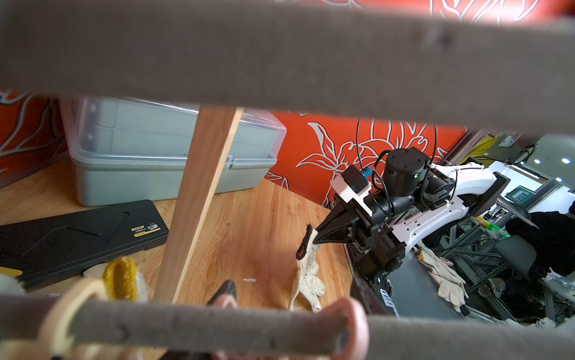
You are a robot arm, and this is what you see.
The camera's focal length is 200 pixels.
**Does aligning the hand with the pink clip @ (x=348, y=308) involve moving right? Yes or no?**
yes

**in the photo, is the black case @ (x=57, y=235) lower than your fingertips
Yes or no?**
no

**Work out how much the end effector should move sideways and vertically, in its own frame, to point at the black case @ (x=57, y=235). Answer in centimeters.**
left by 31.8 centimeters / down by 10.5 centimeters

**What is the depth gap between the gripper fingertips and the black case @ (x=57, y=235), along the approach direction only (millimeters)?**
approximately 147 millimeters

